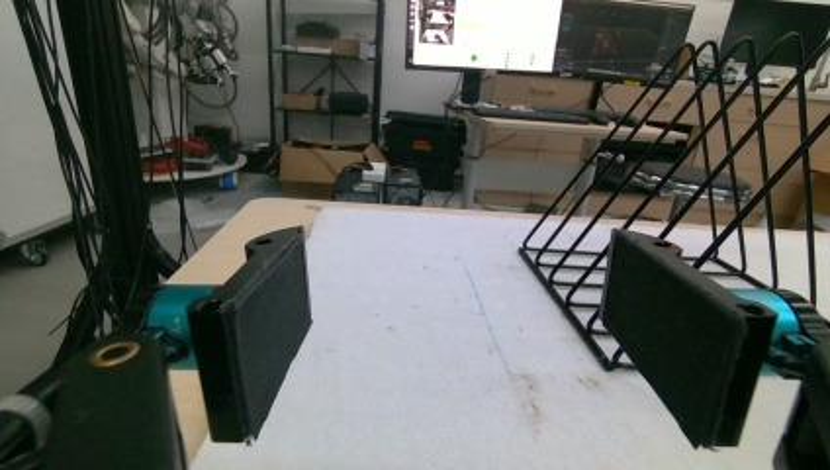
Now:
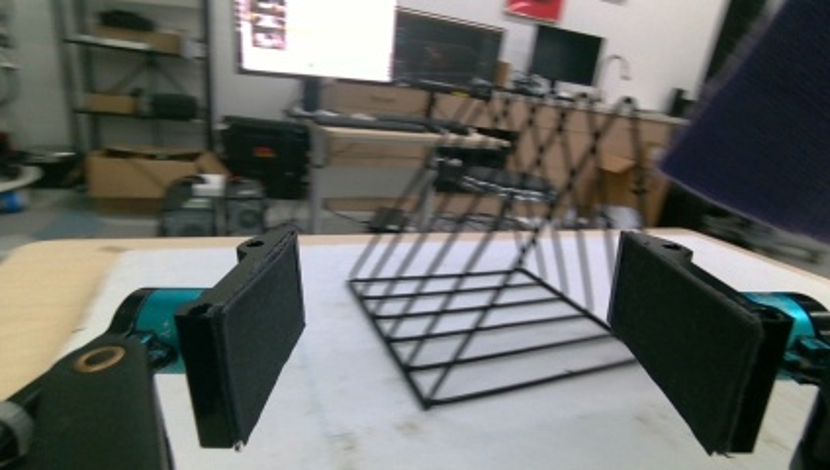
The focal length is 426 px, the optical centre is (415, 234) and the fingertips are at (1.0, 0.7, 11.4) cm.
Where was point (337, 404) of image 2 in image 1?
[517, 349]
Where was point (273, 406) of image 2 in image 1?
[455, 340]
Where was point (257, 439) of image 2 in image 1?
[445, 363]
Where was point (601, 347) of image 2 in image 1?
out of view
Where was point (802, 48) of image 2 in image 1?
out of view
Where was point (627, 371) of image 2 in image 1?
out of view
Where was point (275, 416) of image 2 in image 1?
[459, 348]
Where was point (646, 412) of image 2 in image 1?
out of view
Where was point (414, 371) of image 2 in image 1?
[594, 334]
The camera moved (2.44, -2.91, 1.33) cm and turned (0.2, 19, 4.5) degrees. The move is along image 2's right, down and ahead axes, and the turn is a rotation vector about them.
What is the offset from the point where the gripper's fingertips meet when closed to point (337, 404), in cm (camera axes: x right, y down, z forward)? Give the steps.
Same point in image 1: (517, 349)
Lens distortion: small
Corrected for the turn = (517, 349) rotated by (-0.2, -19, -4.5) degrees = (382, 345)
Parallax in y = 345 - 404 = -59 px
Pixels from centre = 345 - 234 = 111 px
Depth = (focal length * move down - pixels from centre * move ahead) / parallax = (426 * (-2.91) - 111 * 1.33) / (-59) = (-1239.66 - 147.63) / (-59) = -1387.29 / (-59) = 23.5 cm
Right of the camera = (x - centre x) * depth / focal length = (337 - 415) * 23.5 / 426 = -4.3 cm
Down from the camera = (y - centre y) * depth / focal length = (404 - 234) * 23.5 / 426 = 9.4 cm
From the fingertips = (right, down, depth) - fingertips = (-4.3, 9.4, 23.5) - (1.0, 0.7, 11.4) = (-5.3, 8.7, 12.1) cm
If I closed now, would that point be between the fingertips? no
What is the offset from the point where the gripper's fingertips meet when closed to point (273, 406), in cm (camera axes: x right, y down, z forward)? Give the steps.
Same point in image 1: (455, 340)
Lens distortion: small
Corrected for the turn = (455, 340) rotated by (-0.2, -19, -4.5) degrees = (320, 346)
Parallax in y = 346 - 406 = -60 px
Pixels from centre = 346 - 234 = 112 px
Depth = (focal length * move down - pixels from centre * move ahead) / parallax = (426 * (-2.91) - 112 * 1.33) / (-60) = (-1239.66 - 148.96) / (-60) = -1388.62 / (-60) = 23.1 cm
Right of the camera = (x - centre x) * depth / focal length = (273 - 415) * 23.1 / 426 = -7.7 cm
Down from the camera = (y - centre y) * depth / focal length = (406 - 234) * 23.1 / 426 = 9.3 cm
From the fingertips = (right, down, depth) - fingertips = (-7.7, 9.3, 23.1) - (1.0, 0.7, 11.4) = (-8.7, 8.6, 11.7) cm
If I closed now, would that point be between the fingertips? no
